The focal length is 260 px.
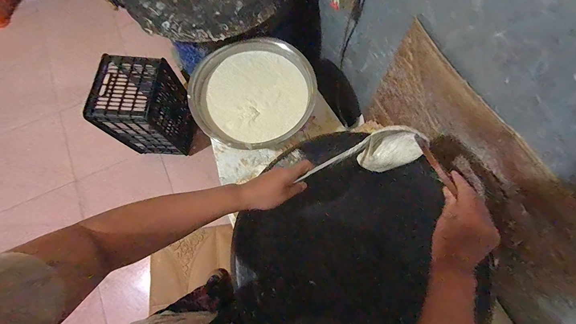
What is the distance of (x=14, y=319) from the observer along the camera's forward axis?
0.289 metres

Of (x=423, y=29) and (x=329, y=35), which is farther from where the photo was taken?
(x=329, y=35)

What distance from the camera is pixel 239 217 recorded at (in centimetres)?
59.3

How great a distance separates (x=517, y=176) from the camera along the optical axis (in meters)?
0.528

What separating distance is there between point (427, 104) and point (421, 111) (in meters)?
0.041

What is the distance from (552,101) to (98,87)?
143.3cm

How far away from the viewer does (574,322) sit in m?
0.587

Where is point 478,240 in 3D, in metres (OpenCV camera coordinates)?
(0.272, 0.113, 0.369)

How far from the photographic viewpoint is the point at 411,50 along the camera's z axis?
0.654 m

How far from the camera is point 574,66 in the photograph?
37.7 cm

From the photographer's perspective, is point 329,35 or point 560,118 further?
point 329,35

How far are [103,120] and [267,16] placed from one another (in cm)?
80.9

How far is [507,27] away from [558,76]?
0.112 m

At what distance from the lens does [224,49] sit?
0.896m

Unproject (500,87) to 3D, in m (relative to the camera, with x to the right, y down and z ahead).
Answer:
(0.404, -0.141, 0.491)

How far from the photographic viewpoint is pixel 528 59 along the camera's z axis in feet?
1.404

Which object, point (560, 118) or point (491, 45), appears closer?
point (560, 118)

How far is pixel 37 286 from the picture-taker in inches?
11.84

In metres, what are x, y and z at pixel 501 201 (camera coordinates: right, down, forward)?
(0.485, 0.091, 0.587)

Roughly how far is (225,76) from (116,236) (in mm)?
689

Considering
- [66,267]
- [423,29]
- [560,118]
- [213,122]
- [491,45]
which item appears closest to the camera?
[66,267]

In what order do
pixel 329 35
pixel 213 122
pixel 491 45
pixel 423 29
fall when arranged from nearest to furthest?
pixel 491 45
pixel 423 29
pixel 213 122
pixel 329 35

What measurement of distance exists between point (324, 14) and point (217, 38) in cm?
43.4
